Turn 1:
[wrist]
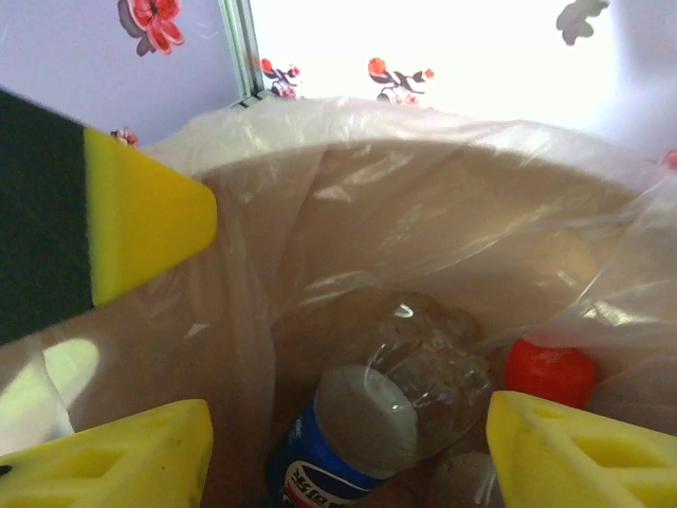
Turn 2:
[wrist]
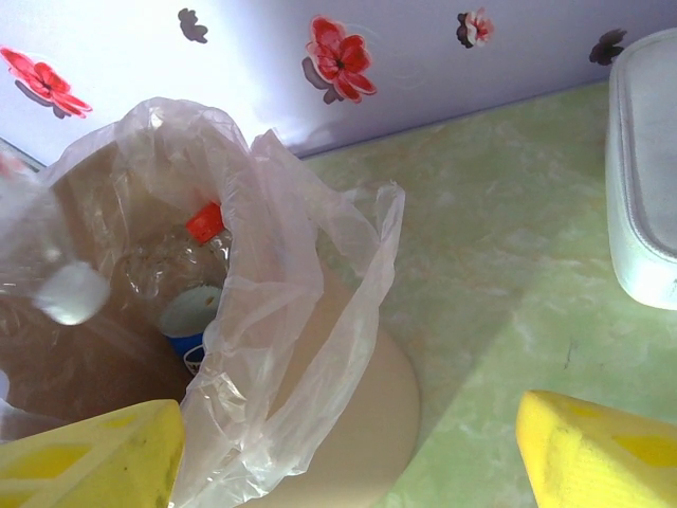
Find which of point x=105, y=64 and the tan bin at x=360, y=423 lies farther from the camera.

Point x=105, y=64.

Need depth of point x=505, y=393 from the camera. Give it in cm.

35.3 centimetres.

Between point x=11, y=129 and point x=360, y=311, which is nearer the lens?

Point x=360, y=311.

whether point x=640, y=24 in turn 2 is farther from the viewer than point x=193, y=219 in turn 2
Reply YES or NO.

YES.

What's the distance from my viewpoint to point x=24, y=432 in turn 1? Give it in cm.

10.6 centimetres.

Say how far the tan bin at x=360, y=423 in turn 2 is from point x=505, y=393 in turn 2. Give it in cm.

15.4 centimetres.

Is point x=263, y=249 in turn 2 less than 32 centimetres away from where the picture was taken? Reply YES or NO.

YES.

